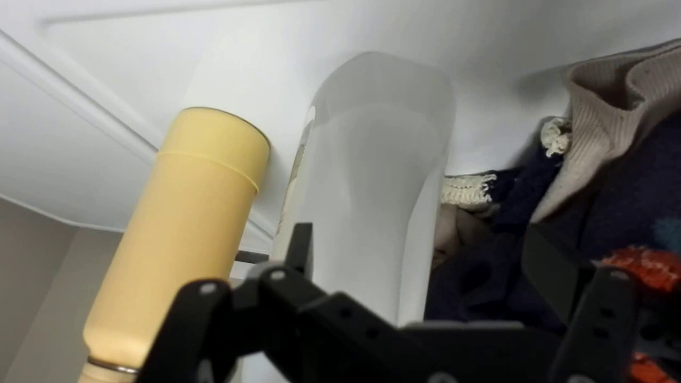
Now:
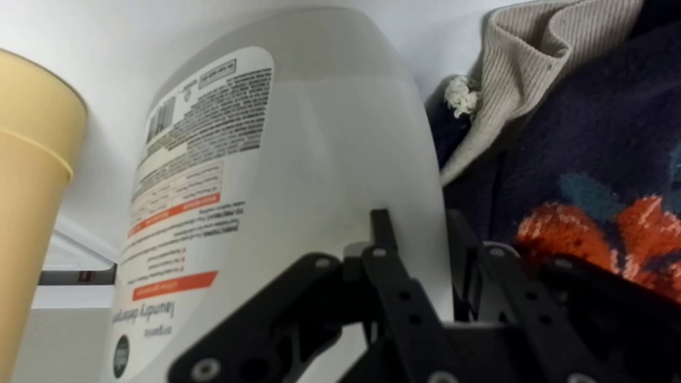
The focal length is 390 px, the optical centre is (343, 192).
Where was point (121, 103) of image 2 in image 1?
[288, 140]
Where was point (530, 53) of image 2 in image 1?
[601, 105]
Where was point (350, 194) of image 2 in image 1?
[414, 223]
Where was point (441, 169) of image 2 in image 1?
[538, 203]
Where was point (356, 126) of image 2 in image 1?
[424, 172]
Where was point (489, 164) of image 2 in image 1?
[581, 202]
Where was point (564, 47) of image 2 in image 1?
[640, 98]
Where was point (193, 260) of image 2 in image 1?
hidden
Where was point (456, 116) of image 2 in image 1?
[548, 155]
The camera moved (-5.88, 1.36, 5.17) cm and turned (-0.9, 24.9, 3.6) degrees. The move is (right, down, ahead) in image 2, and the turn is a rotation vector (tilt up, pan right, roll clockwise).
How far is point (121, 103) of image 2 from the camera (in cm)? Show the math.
Match in image 1: (288, 140)
Lens distortion: small
Without the rotation = (288, 140) rotated by (0.9, -24.9, -3.6) degrees = (86, 134)
Shift in x = 86 − 121 = -35 px
Pixels from centre = 86 − 343 = -257 px
Depth = (focal length × move right − pixels from centre × move ahead) / shift = (390 × (-5.88) − (-257) × 5.17) / (-35) = (-2293.2 − (-1328.69)) / (-35) = -964.51 / (-35) = 27.6 cm
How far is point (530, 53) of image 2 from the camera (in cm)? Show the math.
Match in image 1: (601, 105)
Lens distortion: small
Without the rotation = (601, 105) rotated by (0.9, -24.9, -3.6) degrees = (398, 104)
Shift in x = 398 − 530 = -132 px
Pixels from centre = 398 − 343 = 55 px
Depth = (focal length × move right − pixels from centre × move ahead) / shift = (390 × (-5.88) − 55 × 5.17) / (-132) = (-2293.2 − 284.35) / (-132) = -2577.55 / (-132) = 19.5 cm
